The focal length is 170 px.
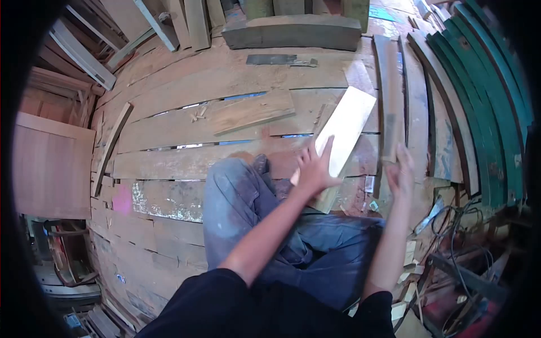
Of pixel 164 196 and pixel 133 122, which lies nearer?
pixel 164 196

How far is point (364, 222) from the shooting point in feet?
1.49

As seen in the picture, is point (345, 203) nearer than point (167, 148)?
Yes

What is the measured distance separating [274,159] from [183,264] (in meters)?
0.68

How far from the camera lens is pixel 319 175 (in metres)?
0.40

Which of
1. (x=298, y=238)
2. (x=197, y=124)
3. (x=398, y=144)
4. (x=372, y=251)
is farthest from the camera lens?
(x=197, y=124)

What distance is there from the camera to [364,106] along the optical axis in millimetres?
483

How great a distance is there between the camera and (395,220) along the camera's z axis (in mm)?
306

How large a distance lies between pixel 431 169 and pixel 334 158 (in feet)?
1.50

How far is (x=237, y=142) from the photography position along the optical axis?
2.186ft

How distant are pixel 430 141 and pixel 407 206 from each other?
45.2cm

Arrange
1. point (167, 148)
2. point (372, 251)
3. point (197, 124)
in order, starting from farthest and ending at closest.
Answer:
point (167, 148)
point (197, 124)
point (372, 251)

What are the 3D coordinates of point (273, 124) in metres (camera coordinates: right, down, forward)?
(-0.010, -0.154, 0.630)

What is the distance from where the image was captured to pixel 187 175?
67.3 centimetres

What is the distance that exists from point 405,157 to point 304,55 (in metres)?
0.57

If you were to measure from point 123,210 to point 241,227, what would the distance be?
1.04 metres

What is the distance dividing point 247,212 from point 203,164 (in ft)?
1.24

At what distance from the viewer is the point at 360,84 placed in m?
0.59

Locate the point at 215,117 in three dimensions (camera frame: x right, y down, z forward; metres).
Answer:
(-0.245, -0.196, 0.643)

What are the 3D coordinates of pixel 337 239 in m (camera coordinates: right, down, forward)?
(0.180, 0.217, 0.457)

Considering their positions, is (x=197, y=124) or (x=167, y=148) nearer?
(x=197, y=124)

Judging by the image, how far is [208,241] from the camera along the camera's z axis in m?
0.39

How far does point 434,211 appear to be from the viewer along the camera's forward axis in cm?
47.1
